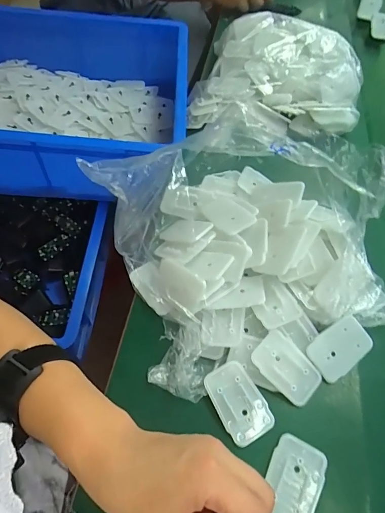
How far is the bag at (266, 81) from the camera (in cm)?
56.0
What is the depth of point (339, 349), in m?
0.35
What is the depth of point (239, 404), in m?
0.33
